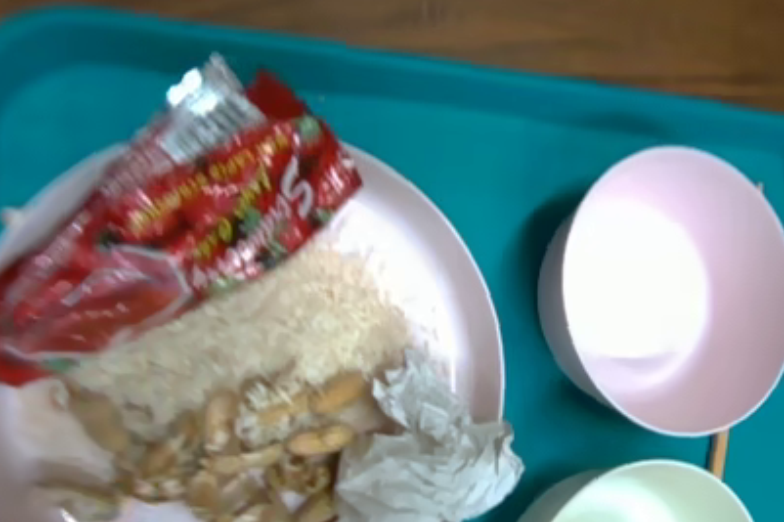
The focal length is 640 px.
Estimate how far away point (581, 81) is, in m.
0.289
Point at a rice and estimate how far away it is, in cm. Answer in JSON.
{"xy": [307, 321], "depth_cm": 24.2}
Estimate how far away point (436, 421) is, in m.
0.231
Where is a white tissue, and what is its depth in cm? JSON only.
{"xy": [425, 478], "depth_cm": 22.1}
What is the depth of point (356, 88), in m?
0.263
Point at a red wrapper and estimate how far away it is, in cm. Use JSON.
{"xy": [173, 235], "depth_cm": 20.5}
